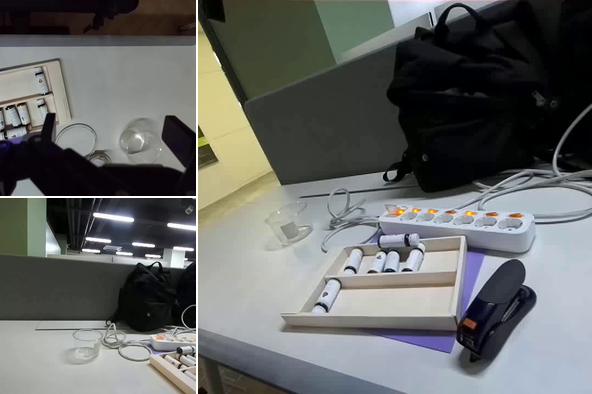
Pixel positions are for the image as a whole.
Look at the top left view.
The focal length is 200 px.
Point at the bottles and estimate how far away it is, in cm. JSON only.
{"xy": [41, 83], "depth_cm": 55.4}
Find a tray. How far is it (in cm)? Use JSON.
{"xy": [60, 92], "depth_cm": 56.9}
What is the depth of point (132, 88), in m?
0.646
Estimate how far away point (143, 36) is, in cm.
63.5
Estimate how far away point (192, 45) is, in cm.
68.0
